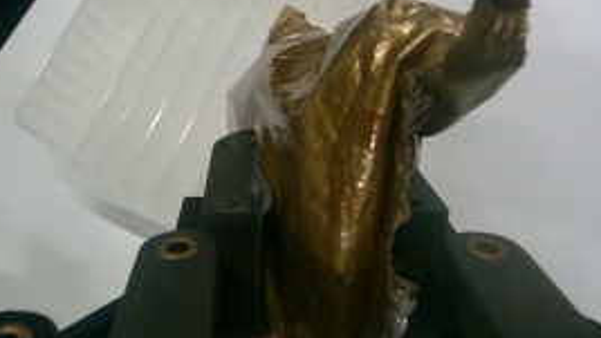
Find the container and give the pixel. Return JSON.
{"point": [155, 86]}
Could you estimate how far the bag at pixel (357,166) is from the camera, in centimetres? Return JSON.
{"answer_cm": 7.2}
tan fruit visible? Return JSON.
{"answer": false}
